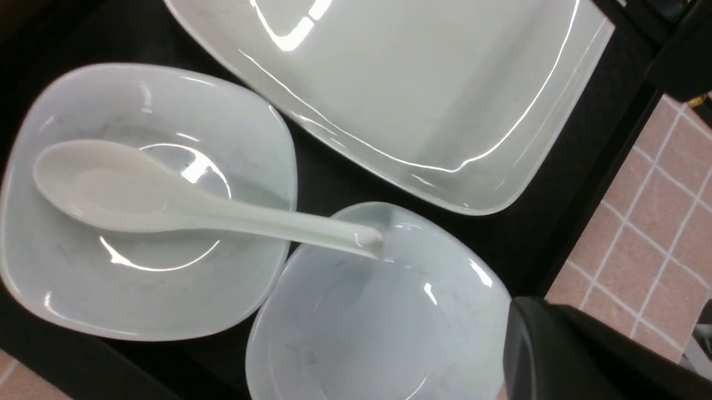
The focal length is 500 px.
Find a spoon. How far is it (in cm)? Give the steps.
Location: (112, 188)
Edge pixels: (34, 166), (379, 253)
Size in pixels = sqrt((379 - 34)^2 + (253 - 166)^2) = 356 px
Actual size: about 16.0 cm
Distance = focal length * actual size / size in pixels = 500 * 16.0 / 356 = 22.5 cm
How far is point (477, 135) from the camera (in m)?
0.30
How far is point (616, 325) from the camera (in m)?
0.31
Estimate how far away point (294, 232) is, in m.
0.24
